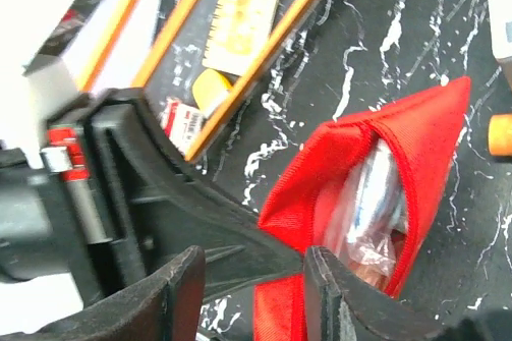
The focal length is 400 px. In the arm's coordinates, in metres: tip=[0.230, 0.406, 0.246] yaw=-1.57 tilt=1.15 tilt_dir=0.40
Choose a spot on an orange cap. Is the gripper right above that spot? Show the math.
Orange cap: pixel (502, 123)
Spot straight below the gripper: (442, 254)
Offset right in the picture ≈ 0.056 m
Offset up in the picture ≈ 0.089 m
Picture right, in the arm's axes = (cos(yaw), sin(yaw)) = (cos(-1.57), sin(-1.57)) = (0.001, -1.000)
Picture up, in the arm's axes = (-sin(yaw), cos(yaw)) = (1.000, 0.001)
Move = offset right × picture right + offset up × picture up = 0.056 × (0.001, -1.000) + 0.089 × (1.000, 0.001) = (0.089, -0.056) m
New position = tip + move = (0.230, 0.406) + (0.089, -0.056) = (0.319, 0.350) m
Distance to move = √(0.089² + (-0.056)²) = 0.105 m
Lined up (within 0.02 m)? 0.105 ≥ 0.02, so no
